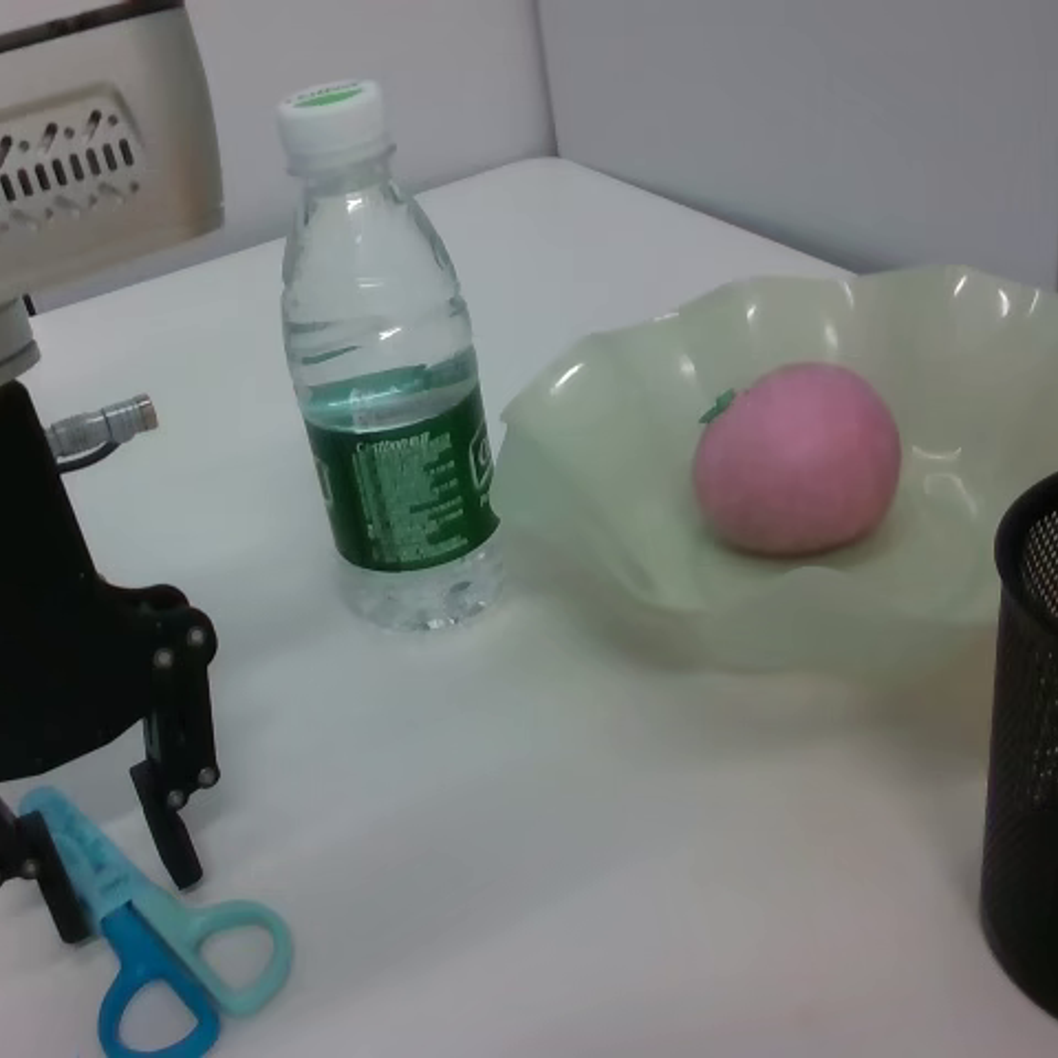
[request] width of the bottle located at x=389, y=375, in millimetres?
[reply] Best guess: 59 millimetres.
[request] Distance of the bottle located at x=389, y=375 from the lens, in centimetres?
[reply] 40.8 centimetres, roughly.
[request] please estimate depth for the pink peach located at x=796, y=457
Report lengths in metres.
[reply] Its depth is about 0.422 metres.
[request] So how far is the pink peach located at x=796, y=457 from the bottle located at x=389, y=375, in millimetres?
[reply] ~132 millimetres
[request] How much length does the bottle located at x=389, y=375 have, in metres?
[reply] It's 0.179 metres long.
